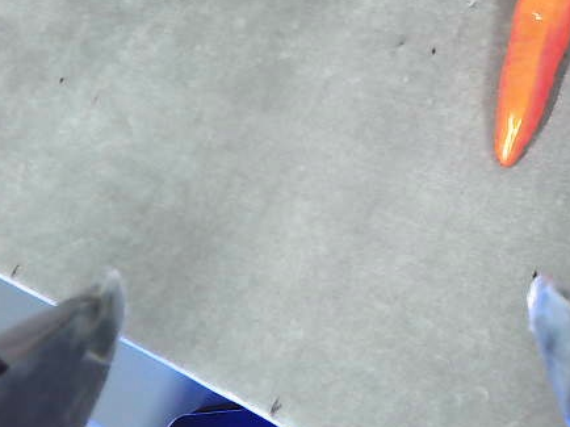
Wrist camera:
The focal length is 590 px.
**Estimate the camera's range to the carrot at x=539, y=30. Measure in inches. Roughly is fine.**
13 in.

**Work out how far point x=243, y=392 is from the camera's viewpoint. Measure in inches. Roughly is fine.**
14 in.

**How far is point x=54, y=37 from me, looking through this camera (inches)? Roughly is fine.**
20 in.

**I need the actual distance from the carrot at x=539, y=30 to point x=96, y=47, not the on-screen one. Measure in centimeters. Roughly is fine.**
35 cm.

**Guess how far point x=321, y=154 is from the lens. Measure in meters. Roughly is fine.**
0.39 m.

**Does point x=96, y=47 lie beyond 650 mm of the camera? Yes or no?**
No.

